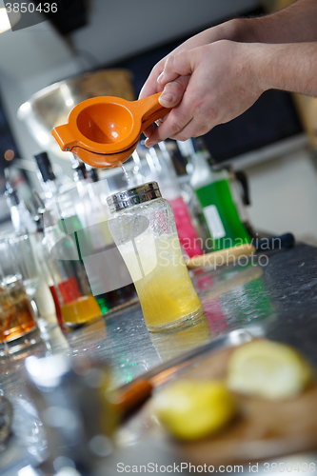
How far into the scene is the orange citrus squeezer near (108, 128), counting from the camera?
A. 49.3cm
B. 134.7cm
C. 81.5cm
C
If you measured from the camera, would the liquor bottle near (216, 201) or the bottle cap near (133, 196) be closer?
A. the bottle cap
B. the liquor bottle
A
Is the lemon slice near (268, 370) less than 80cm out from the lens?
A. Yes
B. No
A
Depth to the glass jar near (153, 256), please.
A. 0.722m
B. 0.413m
A
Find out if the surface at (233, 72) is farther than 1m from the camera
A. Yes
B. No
B
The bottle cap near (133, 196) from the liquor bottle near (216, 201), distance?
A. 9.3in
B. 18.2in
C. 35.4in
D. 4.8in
B
